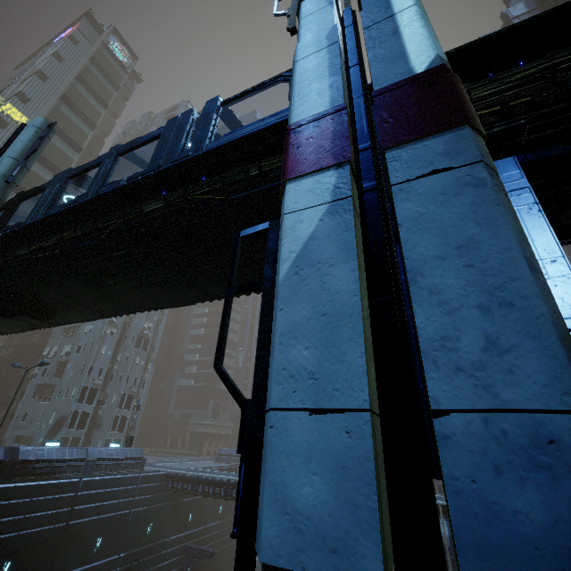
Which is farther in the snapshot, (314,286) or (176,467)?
(176,467)

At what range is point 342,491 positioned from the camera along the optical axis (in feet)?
5.89

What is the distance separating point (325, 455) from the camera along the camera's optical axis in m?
1.93

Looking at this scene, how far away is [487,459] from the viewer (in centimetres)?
159

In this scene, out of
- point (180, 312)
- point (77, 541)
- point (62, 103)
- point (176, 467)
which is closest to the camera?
point (77, 541)

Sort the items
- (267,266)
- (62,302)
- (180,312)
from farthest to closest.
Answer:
(180,312), (62,302), (267,266)

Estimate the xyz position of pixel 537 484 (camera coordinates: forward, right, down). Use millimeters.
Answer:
(1474, 1301, 1025)

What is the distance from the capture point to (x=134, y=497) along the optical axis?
1081 inches

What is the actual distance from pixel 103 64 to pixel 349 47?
69329 millimetres

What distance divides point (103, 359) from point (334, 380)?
4771 centimetres

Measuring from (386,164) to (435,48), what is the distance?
174cm

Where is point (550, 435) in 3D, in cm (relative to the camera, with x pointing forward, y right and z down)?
(154, 142, 81)

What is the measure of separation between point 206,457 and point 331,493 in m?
63.8

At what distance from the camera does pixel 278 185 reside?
6074mm

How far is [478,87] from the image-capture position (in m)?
4.70

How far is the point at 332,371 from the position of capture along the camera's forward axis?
2166mm

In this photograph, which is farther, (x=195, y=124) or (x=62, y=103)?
(x=62, y=103)

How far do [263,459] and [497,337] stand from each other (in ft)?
6.15

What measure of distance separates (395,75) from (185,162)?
15.9 ft

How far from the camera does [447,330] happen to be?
1.98 m

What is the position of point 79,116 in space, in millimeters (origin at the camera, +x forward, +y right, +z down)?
(45938, -33089, -27204)

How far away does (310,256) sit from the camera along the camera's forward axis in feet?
9.06

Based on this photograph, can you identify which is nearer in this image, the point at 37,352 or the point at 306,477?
the point at 306,477
